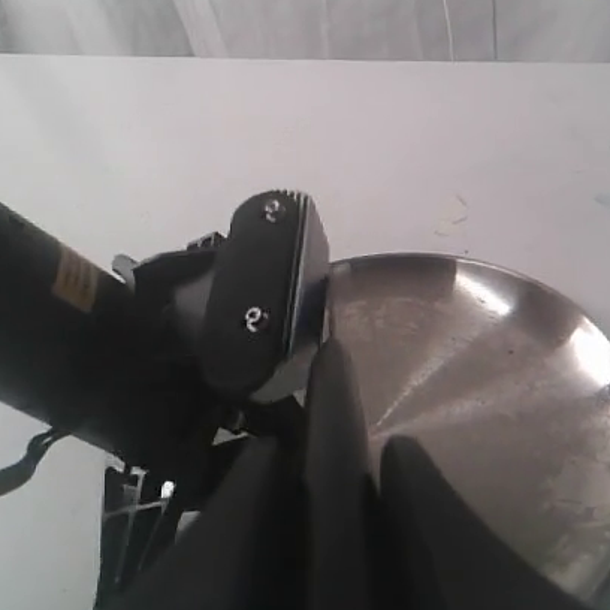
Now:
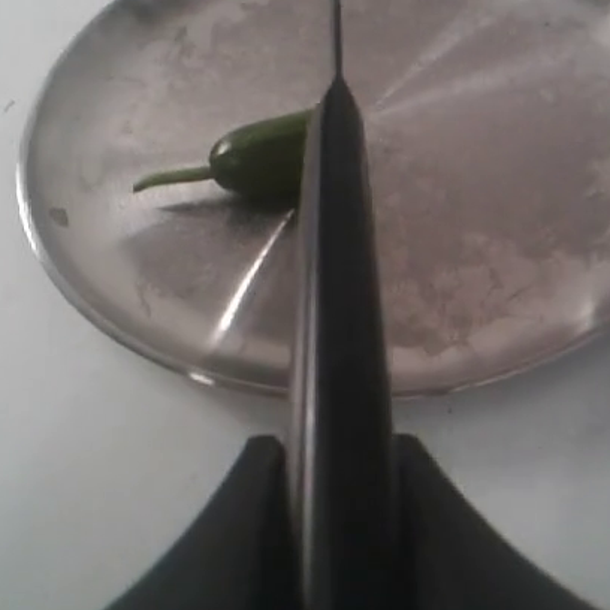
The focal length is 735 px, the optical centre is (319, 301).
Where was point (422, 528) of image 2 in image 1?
on the gripper
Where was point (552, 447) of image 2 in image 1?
out of view
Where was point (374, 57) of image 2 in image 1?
[377, 381]
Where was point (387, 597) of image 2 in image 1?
on the gripper
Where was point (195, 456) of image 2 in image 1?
out of view
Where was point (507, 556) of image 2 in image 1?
on the gripper
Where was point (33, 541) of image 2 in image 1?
out of view
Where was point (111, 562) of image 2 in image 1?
out of view
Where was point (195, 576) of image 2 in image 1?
on the gripper
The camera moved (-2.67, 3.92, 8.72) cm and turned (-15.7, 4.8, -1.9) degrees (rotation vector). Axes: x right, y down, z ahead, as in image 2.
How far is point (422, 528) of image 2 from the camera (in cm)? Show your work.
Match in image 1: it moves with the camera, so can't triangulate
Estimated depth: about 8.2 cm
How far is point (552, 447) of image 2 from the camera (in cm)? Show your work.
Match in image 1: out of view, so can't triangulate
Estimated depth: about 21.9 cm
